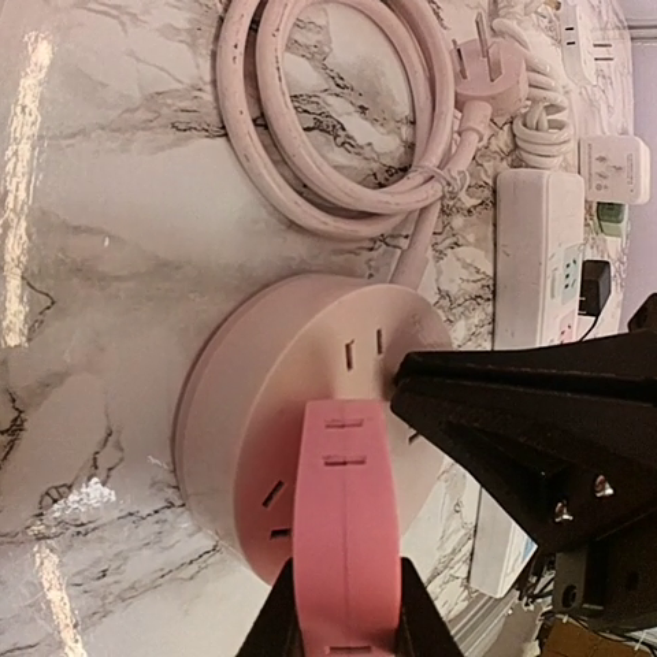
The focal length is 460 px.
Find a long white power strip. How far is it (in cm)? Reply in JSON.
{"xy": [542, 205], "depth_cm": 21.0}
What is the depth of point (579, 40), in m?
0.28
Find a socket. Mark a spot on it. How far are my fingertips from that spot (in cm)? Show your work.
Where the fingertips would meet: pixel (349, 578), depth ≈ 9.3 cm
Socket: pixel (319, 336), depth ≈ 11.2 cm
Ahead = object depth - fingertip depth = 11.2 - 9.3 = 1.9 cm
Right of the fingertips ≈ -0.7 cm
Down from the fingertips ≈ -5.4 cm
Total distance = √(ahead² + right² + down²) = √(1.9² + (-0.7)² + (-5.4)²) = 5.8 cm
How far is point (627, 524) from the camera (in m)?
0.11
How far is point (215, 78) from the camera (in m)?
0.11
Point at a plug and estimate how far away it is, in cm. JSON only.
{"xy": [490, 69], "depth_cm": 15.3}
